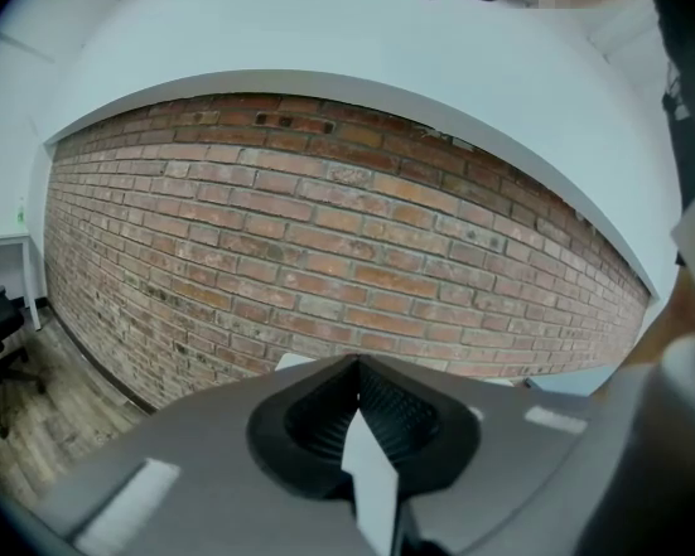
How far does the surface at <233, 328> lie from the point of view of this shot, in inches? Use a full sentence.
Seen from the camera, the surface at <233, 328> lies at a depth of 20 inches.
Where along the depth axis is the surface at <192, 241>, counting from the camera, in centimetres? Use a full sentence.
In camera coordinates, the surface at <192, 241> has a depth of 47 centimetres.
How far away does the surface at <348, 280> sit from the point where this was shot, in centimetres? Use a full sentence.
From where the picture was taken, the surface at <348, 280> is about 48 centimetres away.
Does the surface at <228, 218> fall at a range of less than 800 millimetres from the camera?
Yes.
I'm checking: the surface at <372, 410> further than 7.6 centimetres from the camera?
Yes.
